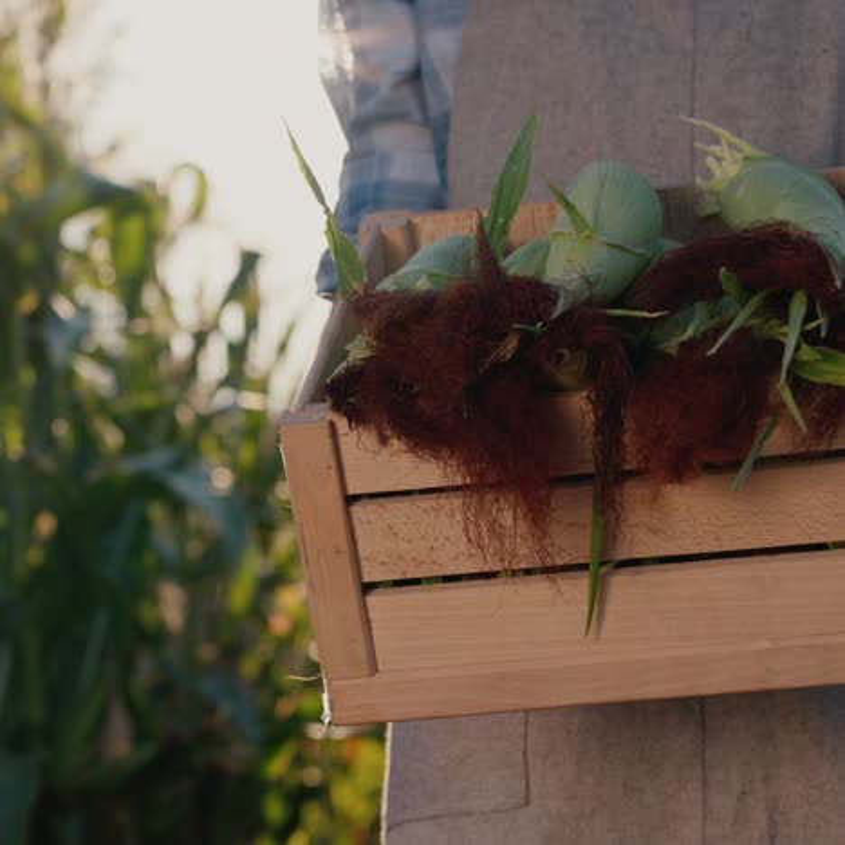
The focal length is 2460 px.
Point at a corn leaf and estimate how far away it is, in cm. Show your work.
Position in the image: (333, 233)
Endpoints: (289, 129), (358, 289)
Size in pixels = sqrt((358 - 289)^2 + (289 - 129)^2) = 174 px
True size ≈ 9.9 cm
Depth = focal length * true size / size in pixels = 2460 * 9.9 / 174 = 140.0 cm
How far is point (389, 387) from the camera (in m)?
1.272
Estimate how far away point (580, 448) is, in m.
1.308
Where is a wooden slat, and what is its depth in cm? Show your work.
Position in the image: (327, 547)
Endpoints: (302, 414), (351, 676)
Size in pixels = sqrt((351 - 302)^2 + (676 - 414)^2) = 267 px
True size ≈ 14.4 cm
Depth = focal length * true size / size in pixels = 2460 * 14.4 / 267 = 132.7 cm
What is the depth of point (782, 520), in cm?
132.6
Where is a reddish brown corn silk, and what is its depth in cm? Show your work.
Position in the image: (479, 392)
Endpoints: (417, 291), (547, 562)
Size in pixels = sqrt((547 - 417)^2 + (562 - 291)^2) = 301 px
True size ≈ 15.4 cm
Depth = focal length * true size / size in pixels = 2460 * 15.4 / 301 = 125.9 cm
